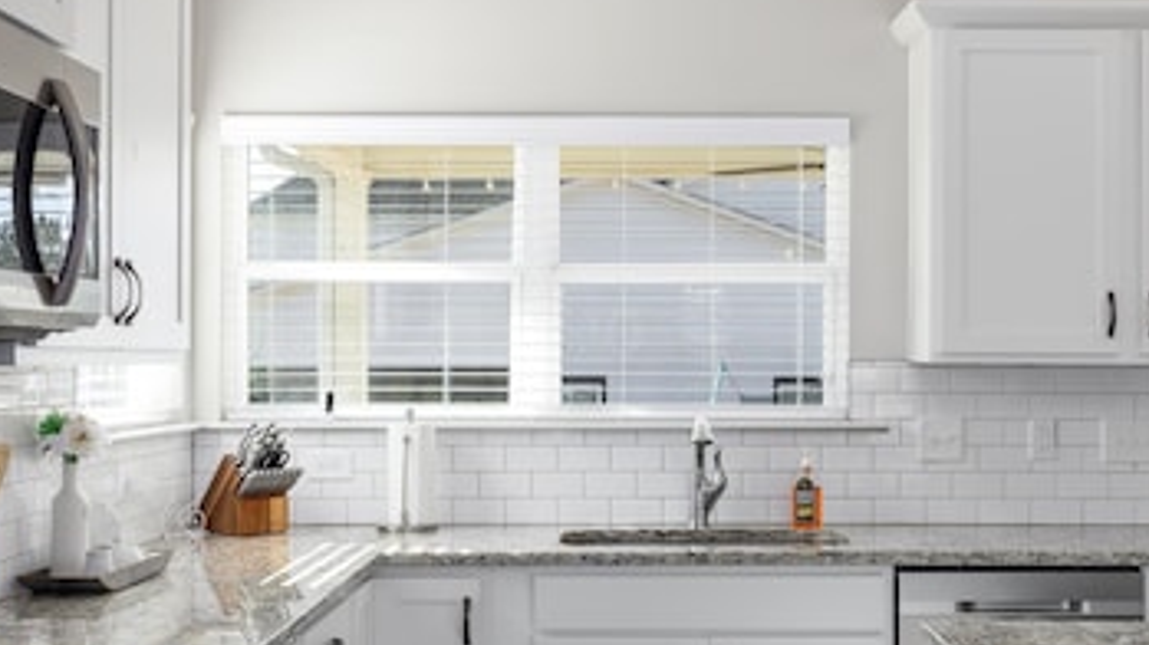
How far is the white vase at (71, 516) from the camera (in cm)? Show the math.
Edges: (72, 455), (67, 579)
True span ≈ 25.0 cm
Span in pixels = √((72 − 67)² + (579 − 455)²) = 124 px
Focal length ≈ 1420 px
Distance = focal length × true span / span in pixels = 1420 × 25.0 / 124 = 286.3 cm
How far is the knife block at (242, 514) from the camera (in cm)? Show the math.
Edges: (205, 517), (290, 516)
True span ≈ 22.3 cm
Span in pixels = √((290 − 205)² + (517 − 516)²) = 85 px
Distance = focal length × true span / span in pixels = 1420 × 22.3 / 85 = 372.5 cm
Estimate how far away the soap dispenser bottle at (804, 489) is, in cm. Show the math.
Edges: (806, 455), (806, 532)
True span ≈ 21.0 cm
Span in pixels = 532 − 455 = 77 px
Distance = focal length × true span / span in pixels = 1420 × 21.0 / 77 = 387.3 cm
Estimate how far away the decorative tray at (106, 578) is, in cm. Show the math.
Edges: (18, 582), (170, 559)
True span ≈ 30.5 cm
Span in pixels = √((170 − 18)² + (582 − 559)²) = 154 px
Distance = focal length × true span / span in pixels = 1420 × 30.5 / 154 = 281.2 cm
